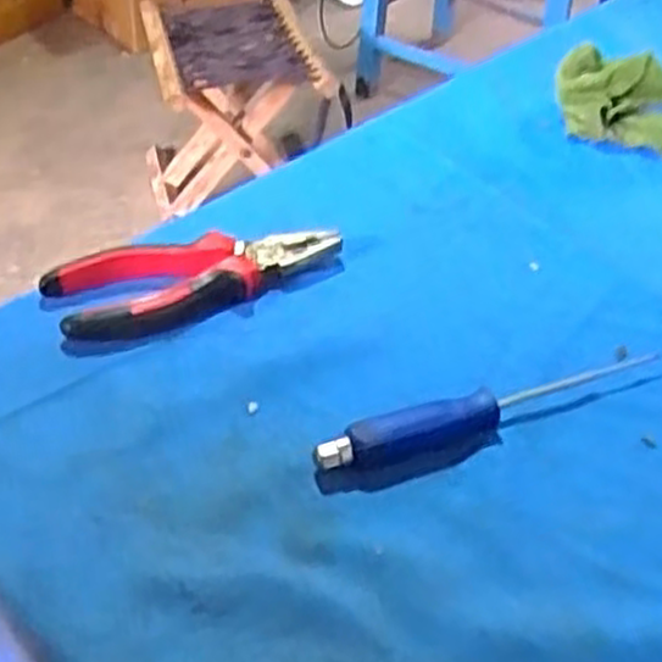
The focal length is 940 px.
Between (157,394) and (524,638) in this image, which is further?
(157,394)

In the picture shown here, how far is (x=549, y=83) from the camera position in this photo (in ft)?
2.279

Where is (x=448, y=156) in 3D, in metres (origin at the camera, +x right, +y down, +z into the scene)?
(0.079, -0.118, 0.629)

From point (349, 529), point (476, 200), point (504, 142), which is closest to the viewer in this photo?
point (349, 529)

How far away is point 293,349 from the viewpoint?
485 millimetres

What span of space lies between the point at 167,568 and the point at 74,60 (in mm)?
1805

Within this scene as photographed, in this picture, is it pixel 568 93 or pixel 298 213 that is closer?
pixel 298 213

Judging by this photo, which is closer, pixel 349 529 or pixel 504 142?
pixel 349 529

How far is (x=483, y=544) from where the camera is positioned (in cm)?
40.4

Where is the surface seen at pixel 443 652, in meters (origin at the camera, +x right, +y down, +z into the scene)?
(0.043, 0.123, 0.365)

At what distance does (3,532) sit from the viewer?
1.304 feet

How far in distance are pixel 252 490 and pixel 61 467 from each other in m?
0.086

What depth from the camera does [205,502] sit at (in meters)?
0.412

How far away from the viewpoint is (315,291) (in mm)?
520

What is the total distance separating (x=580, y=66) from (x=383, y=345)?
0.312 m

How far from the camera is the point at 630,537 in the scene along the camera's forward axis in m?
0.411

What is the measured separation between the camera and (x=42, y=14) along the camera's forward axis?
6.829 ft

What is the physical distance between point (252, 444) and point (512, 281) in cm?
18.9

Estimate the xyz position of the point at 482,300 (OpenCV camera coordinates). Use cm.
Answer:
(8.4, -1.7, 52.1)

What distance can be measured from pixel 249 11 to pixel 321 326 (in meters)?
1.169

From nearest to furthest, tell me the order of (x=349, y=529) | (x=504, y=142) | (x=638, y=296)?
(x=349, y=529), (x=638, y=296), (x=504, y=142)

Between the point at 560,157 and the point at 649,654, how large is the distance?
0.370 m

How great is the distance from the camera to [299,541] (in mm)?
399
